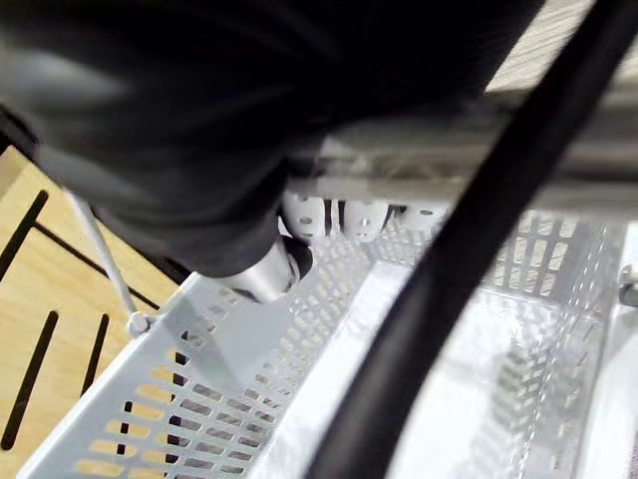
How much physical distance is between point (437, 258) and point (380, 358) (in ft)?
0.06

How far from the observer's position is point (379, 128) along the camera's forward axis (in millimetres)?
65

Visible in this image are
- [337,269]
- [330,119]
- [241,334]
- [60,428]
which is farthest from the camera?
[337,269]

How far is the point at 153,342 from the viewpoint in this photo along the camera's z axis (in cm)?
18.5

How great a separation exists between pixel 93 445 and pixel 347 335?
254 millimetres

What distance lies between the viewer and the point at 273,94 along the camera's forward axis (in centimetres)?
5.7

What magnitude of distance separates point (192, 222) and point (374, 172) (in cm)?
4.2

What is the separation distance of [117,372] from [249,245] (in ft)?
0.48

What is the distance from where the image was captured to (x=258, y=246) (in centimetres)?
8.8

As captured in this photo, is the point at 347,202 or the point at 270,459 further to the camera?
the point at 270,459

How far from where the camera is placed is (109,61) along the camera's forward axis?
4.2cm

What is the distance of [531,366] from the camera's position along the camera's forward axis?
0.899 ft

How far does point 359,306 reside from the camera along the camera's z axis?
1.224ft

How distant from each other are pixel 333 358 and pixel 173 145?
331 mm

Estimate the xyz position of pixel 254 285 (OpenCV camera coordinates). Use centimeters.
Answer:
(-2.0, 1.2, 10.5)

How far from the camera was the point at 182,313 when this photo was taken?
197 mm

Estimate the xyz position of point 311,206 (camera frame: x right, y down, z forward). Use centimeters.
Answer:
(0.0, -1.4, 9.6)

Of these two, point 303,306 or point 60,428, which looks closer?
point 60,428

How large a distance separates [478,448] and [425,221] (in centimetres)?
26.4

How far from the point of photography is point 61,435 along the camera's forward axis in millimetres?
160

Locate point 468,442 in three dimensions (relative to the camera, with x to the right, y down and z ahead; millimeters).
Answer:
(138, 168, 264)

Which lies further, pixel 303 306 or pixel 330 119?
pixel 303 306

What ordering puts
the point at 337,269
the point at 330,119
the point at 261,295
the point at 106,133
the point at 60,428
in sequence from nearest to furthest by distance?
the point at 106,133 < the point at 330,119 < the point at 261,295 < the point at 60,428 < the point at 337,269
